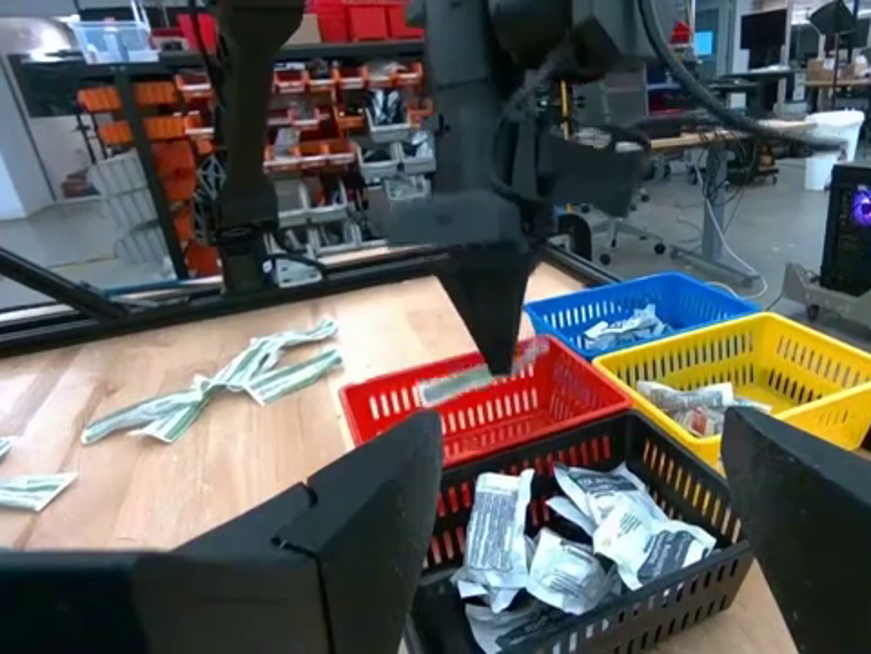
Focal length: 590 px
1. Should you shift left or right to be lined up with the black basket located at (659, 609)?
Right.
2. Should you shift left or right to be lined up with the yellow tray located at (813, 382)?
Right.
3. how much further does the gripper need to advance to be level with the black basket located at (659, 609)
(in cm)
9.0 centimetres.
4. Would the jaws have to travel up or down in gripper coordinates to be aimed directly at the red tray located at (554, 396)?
Down.
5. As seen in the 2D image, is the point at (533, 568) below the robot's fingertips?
Yes.
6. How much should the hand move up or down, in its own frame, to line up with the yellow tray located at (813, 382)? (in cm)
11.3 centimetres down.
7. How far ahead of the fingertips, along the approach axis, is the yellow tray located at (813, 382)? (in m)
0.261 metres.
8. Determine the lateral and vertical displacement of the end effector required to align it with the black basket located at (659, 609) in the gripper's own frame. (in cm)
4.6 centimetres right; 13.5 centimetres down.
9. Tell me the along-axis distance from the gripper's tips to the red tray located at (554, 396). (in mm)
278 millimetres.
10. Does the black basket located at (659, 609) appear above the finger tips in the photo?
No.
